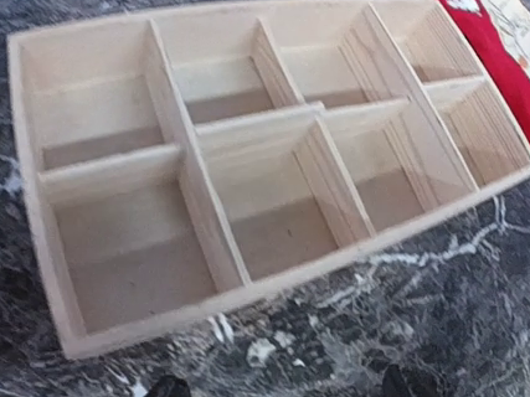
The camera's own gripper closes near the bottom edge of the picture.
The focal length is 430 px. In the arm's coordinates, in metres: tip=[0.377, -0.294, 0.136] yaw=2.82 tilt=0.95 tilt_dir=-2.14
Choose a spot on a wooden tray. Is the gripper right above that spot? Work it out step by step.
Wooden tray: pixel (262, 289)
Where the gripper would land: (202, 381)
Gap right in the image ~ 0.015 m
Gap up in the image ~ 0.040 m
Image right, in the arm's axes = (cos(yaw), sin(yaw)) = (cos(2.82), sin(2.82)) = (-0.949, 0.316)
Image up, in the arm's axes = (-sin(yaw), cos(yaw)) = (-0.316, -0.949)
Move = gap right * image right + gap up * image up = 0.015 * (-0.949, 0.316) + 0.040 * (-0.316, -0.949) = (-0.027, -0.033) m
Target = tip + move = (0.377, -0.294) + (-0.027, -0.033) = (0.350, -0.327) m
Length of the move = sqrt((-0.027)**2 + (-0.033)**2) = 0.043 m
Lined up (within 0.02 m)? 0.043 >= 0.02, so no
